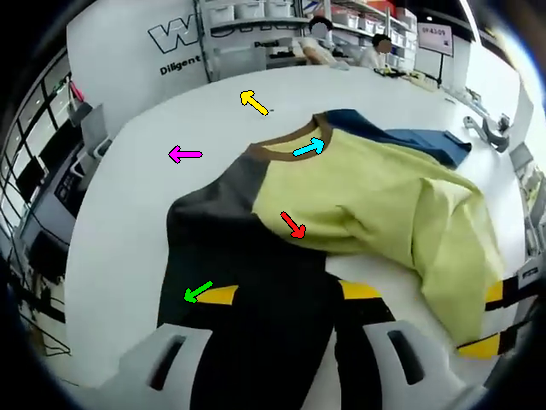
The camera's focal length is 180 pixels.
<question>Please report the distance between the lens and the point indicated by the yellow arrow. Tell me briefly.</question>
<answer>Depth: 44.2 cm.</answer>
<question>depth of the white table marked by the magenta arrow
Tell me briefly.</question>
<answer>Close to 26.8 cm.</answer>
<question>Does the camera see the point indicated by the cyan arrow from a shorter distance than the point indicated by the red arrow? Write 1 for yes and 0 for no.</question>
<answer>0</answer>
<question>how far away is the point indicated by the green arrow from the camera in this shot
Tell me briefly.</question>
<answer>Somewhere near 11.7 cm.</answer>
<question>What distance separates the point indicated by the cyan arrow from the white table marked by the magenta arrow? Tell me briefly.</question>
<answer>approx 24.7 cm</answer>
